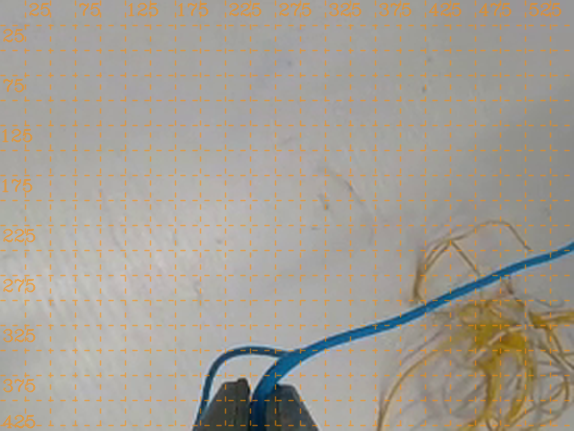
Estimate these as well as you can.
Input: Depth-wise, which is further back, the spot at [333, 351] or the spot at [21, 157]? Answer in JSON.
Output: {"value": "spot at [333, 351]"}
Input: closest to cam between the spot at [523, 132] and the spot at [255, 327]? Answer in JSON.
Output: {"value": "spot at [255, 327]"}
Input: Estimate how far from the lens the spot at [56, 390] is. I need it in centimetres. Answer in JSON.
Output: {"value_cm": 32.9}
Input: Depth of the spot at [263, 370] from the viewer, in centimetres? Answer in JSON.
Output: {"value_cm": 37.1}
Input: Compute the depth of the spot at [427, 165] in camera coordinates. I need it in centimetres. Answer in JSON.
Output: {"value_cm": 42.6}
